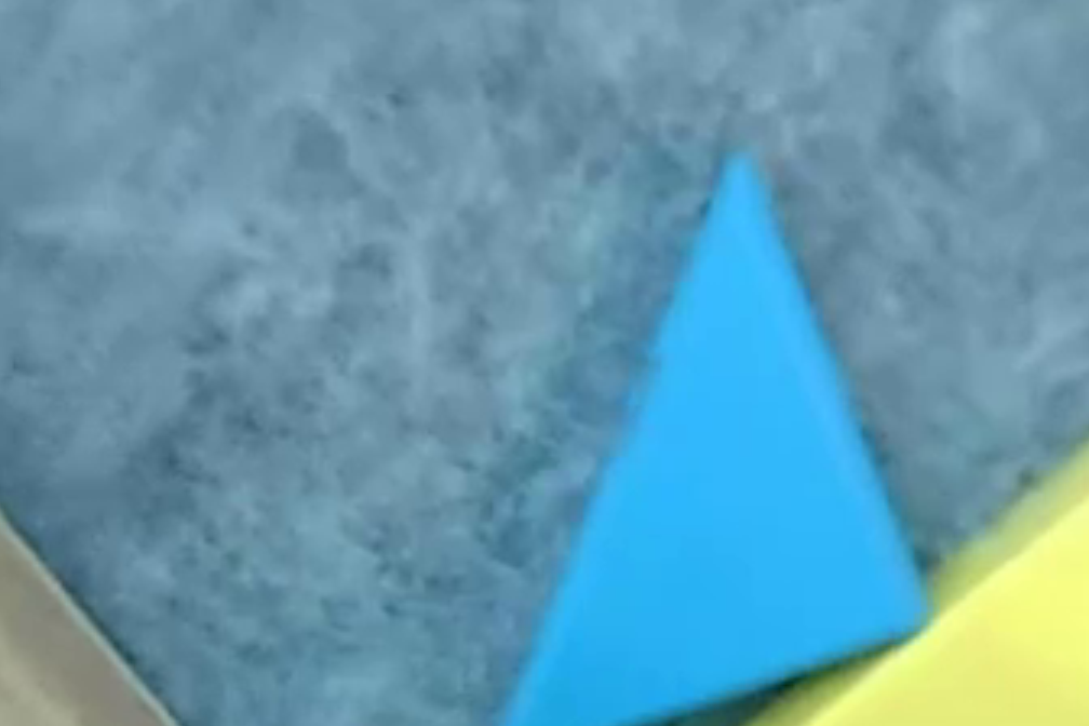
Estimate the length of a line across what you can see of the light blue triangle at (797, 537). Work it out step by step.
Actual span ≈ 2.3 cm
Endpoints: (610, 462), (920, 587)
Apparent span = √((920 - 610)² + (587 - 462)²) = 334 px
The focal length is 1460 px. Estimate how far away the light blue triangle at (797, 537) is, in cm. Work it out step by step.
Distance = focal length × actual span / apparent span = 1460 × 2.3 / 334 = 10.1 cm
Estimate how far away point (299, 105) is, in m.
0.098
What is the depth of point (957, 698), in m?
0.103
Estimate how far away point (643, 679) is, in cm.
10.2
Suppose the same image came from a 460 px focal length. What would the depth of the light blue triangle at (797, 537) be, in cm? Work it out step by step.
Distance = focal length × actual span / apparent span = 460 × 2.3 / 334 = 3.2 cm
